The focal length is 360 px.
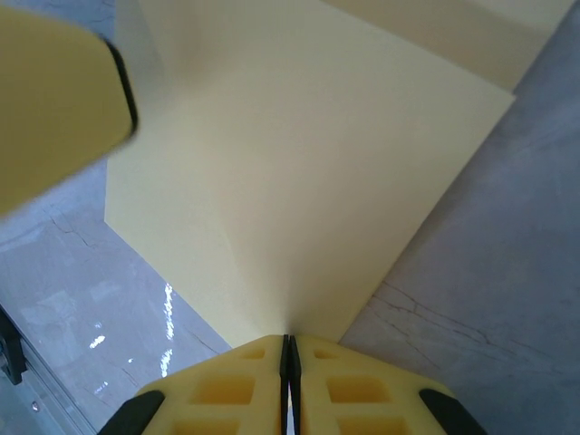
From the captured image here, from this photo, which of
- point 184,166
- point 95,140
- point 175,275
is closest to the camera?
point 95,140

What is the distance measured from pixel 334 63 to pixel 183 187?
5.6 centimetres

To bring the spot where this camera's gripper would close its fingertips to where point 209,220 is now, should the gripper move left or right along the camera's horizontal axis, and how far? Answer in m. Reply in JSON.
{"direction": "left", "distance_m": 0.022}

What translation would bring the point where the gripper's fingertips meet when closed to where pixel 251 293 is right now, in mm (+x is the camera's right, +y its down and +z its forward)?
(-11, -15, 3)

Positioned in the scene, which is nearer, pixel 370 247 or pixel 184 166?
pixel 370 247

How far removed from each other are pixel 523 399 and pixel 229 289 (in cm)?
7.1

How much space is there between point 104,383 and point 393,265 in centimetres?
19.3

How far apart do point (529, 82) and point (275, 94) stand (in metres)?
0.043

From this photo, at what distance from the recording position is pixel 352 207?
7.0 centimetres

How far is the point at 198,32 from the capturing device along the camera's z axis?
0.080 meters

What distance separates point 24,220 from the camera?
0.193 meters

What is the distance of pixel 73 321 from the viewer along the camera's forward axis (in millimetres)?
194

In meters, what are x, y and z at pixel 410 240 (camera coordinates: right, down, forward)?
(0.023, 0.004, 0.066)

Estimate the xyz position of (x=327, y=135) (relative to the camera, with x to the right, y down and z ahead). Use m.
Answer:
(0.008, -0.016, 0.068)

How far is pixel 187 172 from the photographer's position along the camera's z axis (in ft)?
0.318

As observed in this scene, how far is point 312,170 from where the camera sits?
0.073 meters

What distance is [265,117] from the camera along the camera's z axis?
7.6cm

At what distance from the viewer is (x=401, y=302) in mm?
71

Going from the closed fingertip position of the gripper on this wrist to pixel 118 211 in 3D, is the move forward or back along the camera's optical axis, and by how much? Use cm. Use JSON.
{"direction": "forward", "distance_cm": 3.5}

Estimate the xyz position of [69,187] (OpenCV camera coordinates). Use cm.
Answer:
(-8.9, -1.3, 14.5)

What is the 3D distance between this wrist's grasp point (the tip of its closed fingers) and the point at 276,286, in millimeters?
19

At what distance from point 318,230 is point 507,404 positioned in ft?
0.156

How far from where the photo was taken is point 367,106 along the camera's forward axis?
0.062 metres

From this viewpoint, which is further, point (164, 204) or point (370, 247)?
point (164, 204)

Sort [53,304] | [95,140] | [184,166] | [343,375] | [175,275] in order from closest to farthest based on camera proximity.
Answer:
[95,140], [343,375], [184,166], [175,275], [53,304]

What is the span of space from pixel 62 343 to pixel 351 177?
0.756 ft

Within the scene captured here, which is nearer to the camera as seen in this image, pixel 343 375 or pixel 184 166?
pixel 343 375
